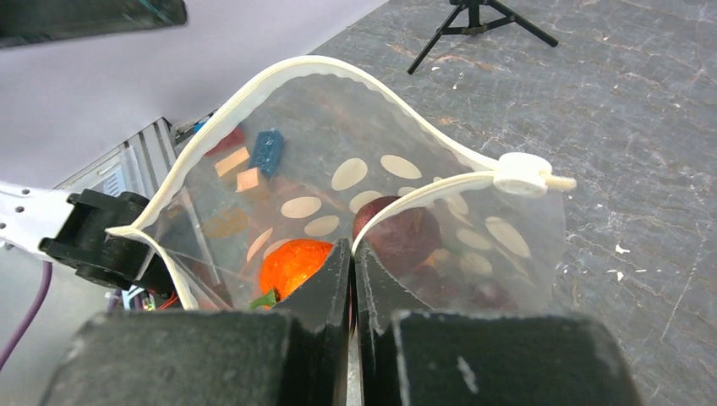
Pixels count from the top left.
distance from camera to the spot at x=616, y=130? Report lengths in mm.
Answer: 383 millimetres
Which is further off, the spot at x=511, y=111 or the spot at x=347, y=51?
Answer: the spot at x=347, y=51
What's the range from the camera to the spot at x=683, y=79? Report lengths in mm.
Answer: 388 millimetres
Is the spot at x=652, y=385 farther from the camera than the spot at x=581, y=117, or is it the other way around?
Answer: the spot at x=581, y=117
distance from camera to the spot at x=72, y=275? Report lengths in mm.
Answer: 510 millimetres
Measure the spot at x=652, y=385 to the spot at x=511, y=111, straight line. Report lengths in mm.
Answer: 296 millimetres
